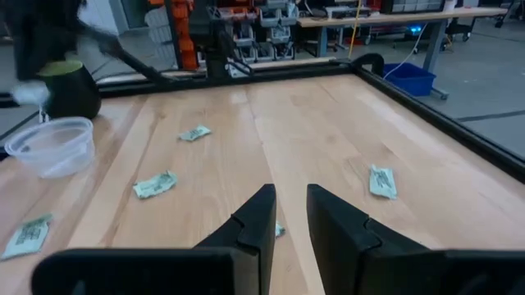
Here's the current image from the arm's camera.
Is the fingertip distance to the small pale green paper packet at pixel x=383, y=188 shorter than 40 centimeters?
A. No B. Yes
B
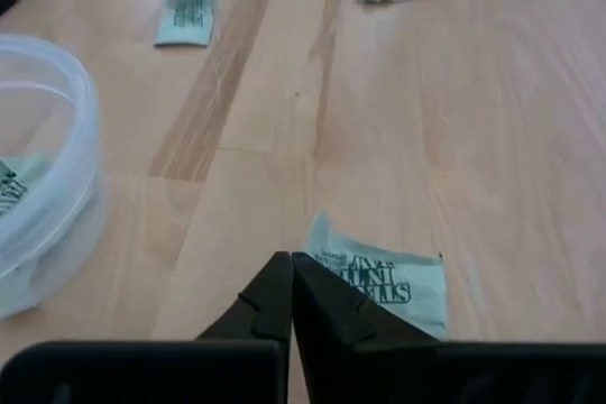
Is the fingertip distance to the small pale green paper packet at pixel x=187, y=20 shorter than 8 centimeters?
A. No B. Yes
A
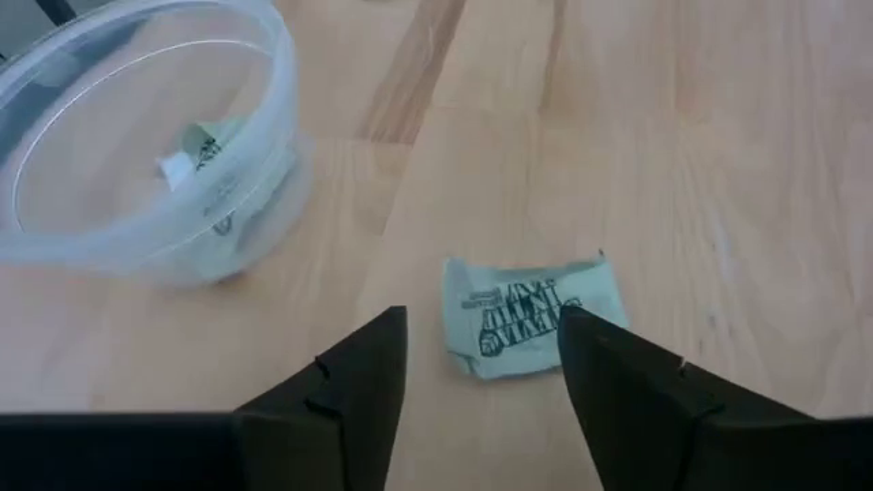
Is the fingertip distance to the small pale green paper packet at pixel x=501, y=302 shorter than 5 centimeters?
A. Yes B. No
A
